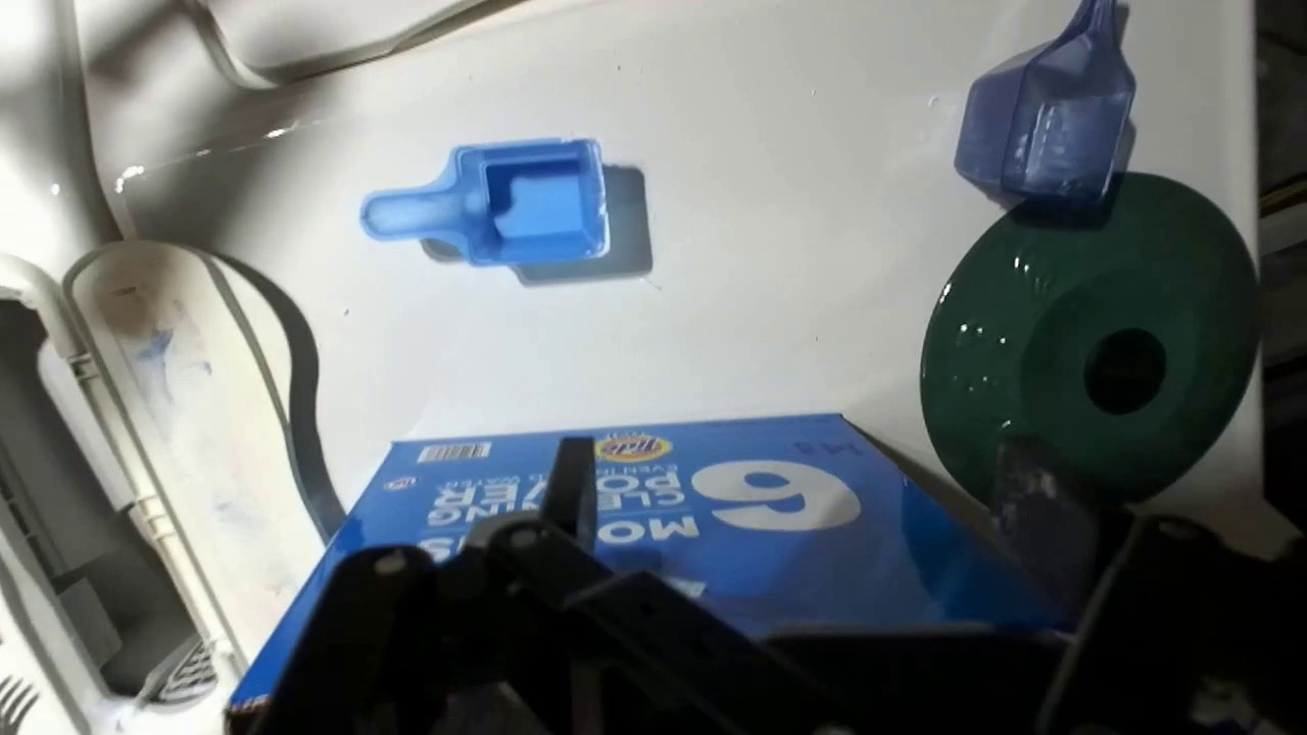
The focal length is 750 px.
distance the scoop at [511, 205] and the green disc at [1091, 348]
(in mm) 376 millimeters
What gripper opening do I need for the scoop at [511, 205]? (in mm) 62 millimeters
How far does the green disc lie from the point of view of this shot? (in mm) 485 millimeters
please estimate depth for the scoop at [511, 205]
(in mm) 416 millimeters
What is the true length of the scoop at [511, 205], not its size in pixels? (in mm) 126 millimeters
